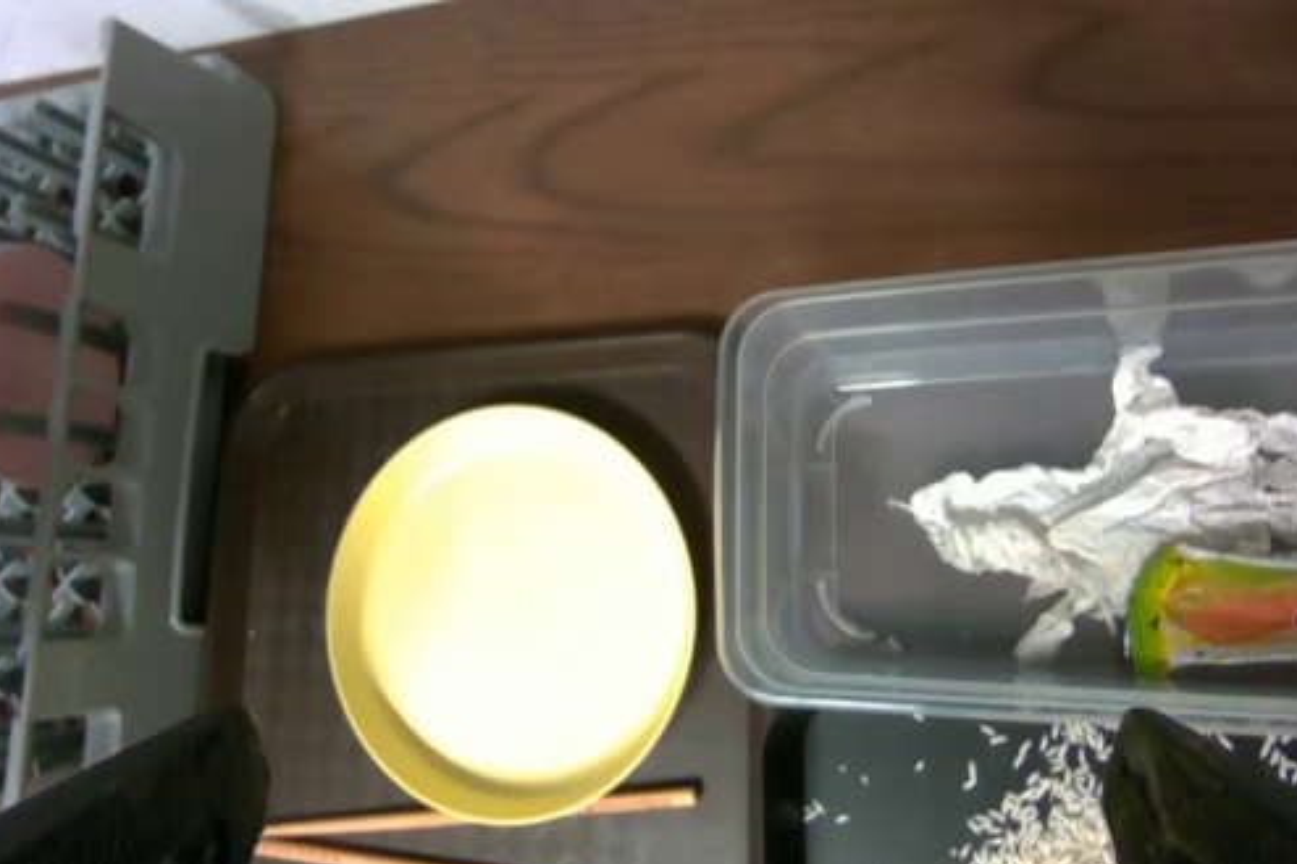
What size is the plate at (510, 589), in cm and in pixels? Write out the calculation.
Real size ≈ 18.8 cm
Edges: (510, 405), (510, 823)
Size in the image = 823 - 405 = 418 px
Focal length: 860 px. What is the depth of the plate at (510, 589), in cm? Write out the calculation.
Distance = focal length × real size / size in the image = 860 × 18.8 / 418 = 38.7 cm
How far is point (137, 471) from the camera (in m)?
0.41
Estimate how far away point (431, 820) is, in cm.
39.9
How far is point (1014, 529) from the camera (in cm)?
32.1
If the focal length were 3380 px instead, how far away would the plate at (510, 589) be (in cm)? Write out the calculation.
Distance = focal length × real size / size in the image = 3380 × 18.8 / 418 = 152.0 cm
